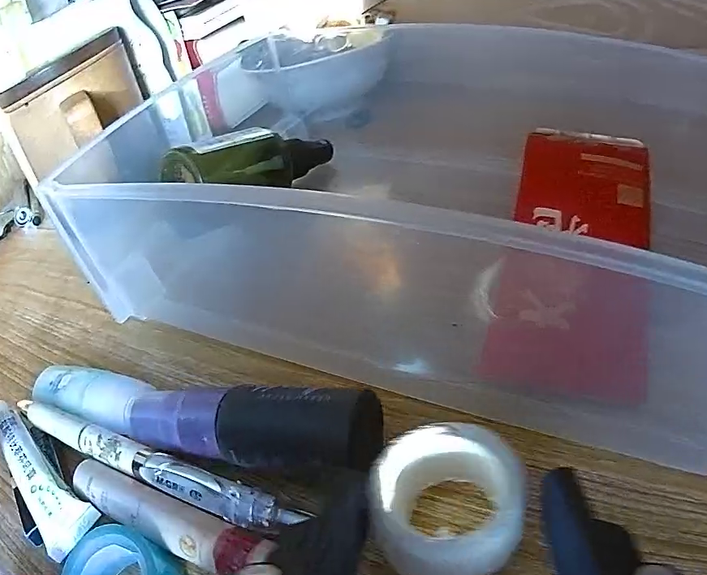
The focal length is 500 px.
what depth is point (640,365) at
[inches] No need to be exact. Depth: 4 in.
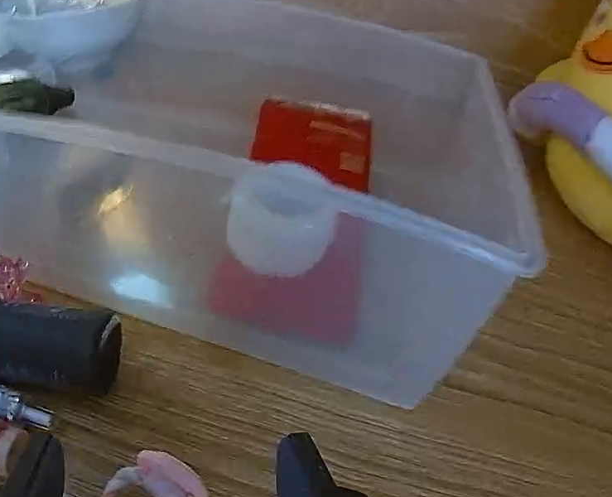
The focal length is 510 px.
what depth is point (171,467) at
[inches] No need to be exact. Depth: 5 in.
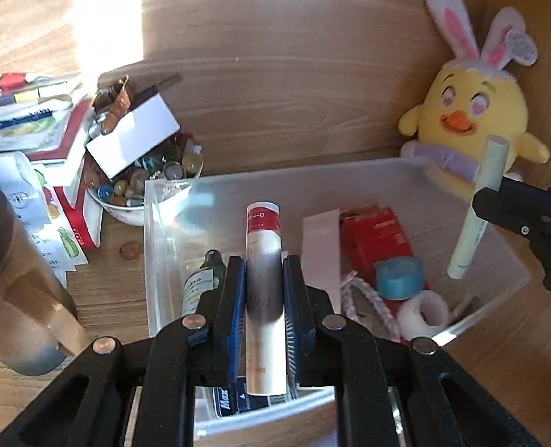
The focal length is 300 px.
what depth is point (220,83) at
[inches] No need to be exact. Depth: 10 in.
